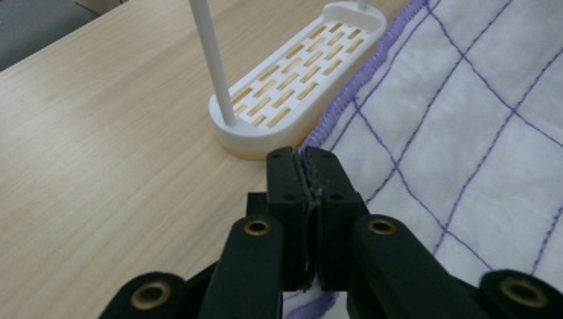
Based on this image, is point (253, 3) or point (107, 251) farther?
point (253, 3)

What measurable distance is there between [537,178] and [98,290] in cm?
25.0

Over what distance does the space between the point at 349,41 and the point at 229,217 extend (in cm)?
17.0

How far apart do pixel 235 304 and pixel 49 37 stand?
1990mm

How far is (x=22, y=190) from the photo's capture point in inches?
8.62

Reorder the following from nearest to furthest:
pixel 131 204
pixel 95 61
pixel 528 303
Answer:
pixel 528 303
pixel 131 204
pixel 95 61

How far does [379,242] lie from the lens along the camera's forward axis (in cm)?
6.8

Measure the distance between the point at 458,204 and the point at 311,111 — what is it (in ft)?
0.332

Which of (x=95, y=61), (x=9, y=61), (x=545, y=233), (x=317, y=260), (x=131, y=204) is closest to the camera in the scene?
(x=317, y=260)

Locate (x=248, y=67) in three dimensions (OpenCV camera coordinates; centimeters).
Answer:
(-2.8, -7.8, 27.6)

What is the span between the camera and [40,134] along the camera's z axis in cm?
25.0

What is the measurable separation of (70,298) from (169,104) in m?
0.147

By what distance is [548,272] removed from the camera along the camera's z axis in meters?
0.162

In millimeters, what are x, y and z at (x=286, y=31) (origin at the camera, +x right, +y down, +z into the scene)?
(5, -119, 303)

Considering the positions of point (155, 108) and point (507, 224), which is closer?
point (507, 224)

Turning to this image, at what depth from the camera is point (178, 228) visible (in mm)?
193

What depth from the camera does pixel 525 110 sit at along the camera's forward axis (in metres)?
0.208

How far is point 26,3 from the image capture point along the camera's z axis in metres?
1.809

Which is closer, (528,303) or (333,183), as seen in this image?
(528,303)

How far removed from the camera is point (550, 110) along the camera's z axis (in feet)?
0.674

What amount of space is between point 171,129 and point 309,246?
18.7cm

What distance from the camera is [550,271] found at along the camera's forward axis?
6.38 inches

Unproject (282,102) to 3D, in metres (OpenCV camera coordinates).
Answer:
(0.000, -0.040, 0.231)
